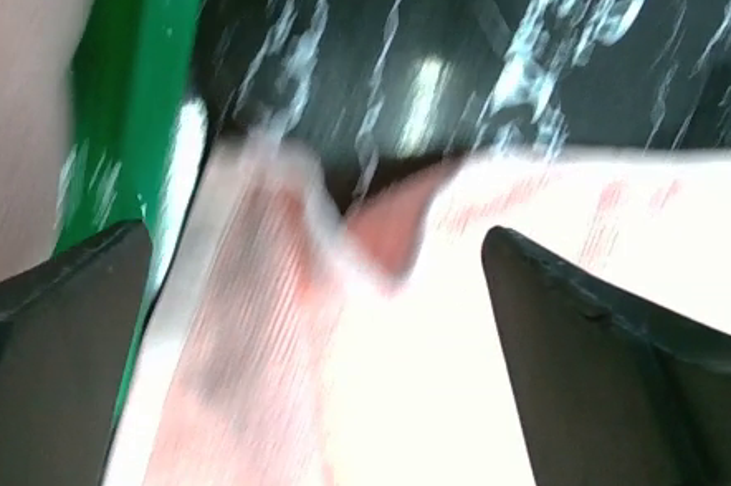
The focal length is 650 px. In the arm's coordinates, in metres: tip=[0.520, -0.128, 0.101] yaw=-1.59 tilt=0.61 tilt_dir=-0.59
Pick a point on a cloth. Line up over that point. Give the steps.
Cloth: at (323, 402)
Going straight down, the gripper lands at: (231, 130)
Gap right in the image ≈ 0.037 m
Gap up in the image ≈ -0.130 m
Image right, in the arm's axes = (cos(yaw), sin(yaw)) = (cos(-1.59), sin(-1.59)) = (-0.019, -1.000)
Image up, in the arm's axes = (-sin(yaw), cos(yaw)) = (1.000, -0.019)
Move = gap right × image right + gap up × image up = 0.037 × (-0.019, -1.000) + (-0.130) × (1.000, -0.019) = (-0.131, -0.035) m
Goal = tip + move = (0.520, -0.128) + (-0.131, -0.035) = (0.389, -0.163) m
Distance to move = √((-0.131)² + (-0.035)²) = 0.136 m
Lined up before the move (within 0.02 m)? 0.136 ≥ 0.02, so no
